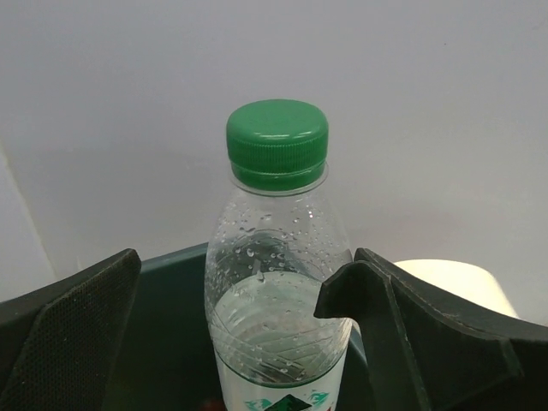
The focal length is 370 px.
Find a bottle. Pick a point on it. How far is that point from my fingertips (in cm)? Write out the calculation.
Where the fingertips would meet: pixel (242, 256), depth ~ 14.9 cm
Bottle: pixel (279, 248), depth ~ 12.6 cm
Forward = object depth - fingertip depth = 12.6 - 14.9 = -2.3 cm
Right of the fingertips ~ 1.3 cm
Down from the fingertips ~ -0.5 cm
Straight-line distance = sqrt(forward**2 + right**2 + down**2) = sqrt((-2.3)**2 + 1.3**2 + (-0.5)**2) = 2.7 cm
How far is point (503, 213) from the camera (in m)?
0.49
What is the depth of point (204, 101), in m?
0.38
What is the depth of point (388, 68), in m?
0.36
